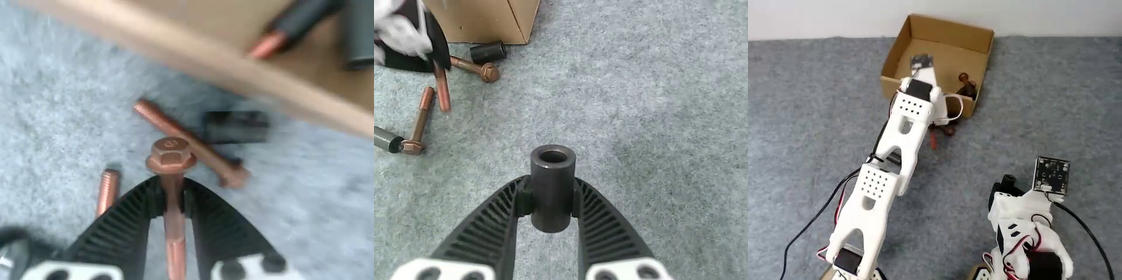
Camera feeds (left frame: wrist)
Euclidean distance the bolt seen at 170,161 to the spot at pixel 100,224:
3.6 cm
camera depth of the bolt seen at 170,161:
11.1 cm
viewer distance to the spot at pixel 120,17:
7.2 cm
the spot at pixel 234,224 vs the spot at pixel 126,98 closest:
the spot at pixel 234,224
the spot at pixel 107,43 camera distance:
13.4 cm
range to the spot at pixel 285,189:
16.9 cm
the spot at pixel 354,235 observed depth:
18.5 cm
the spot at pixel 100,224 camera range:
9.5 cm
